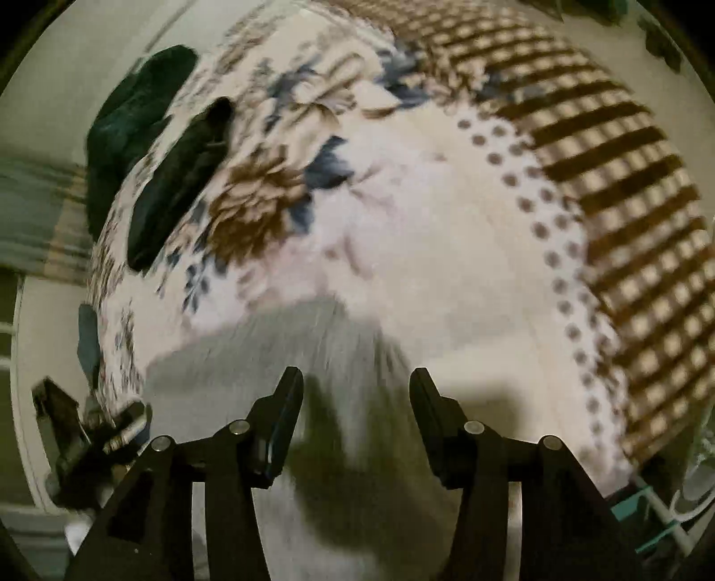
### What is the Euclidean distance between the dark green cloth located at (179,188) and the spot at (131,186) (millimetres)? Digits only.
760

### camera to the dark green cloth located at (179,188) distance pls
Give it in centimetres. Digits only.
30

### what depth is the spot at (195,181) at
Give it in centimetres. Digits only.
30

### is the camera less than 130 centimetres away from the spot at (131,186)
Yep.

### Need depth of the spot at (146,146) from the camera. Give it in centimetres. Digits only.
75

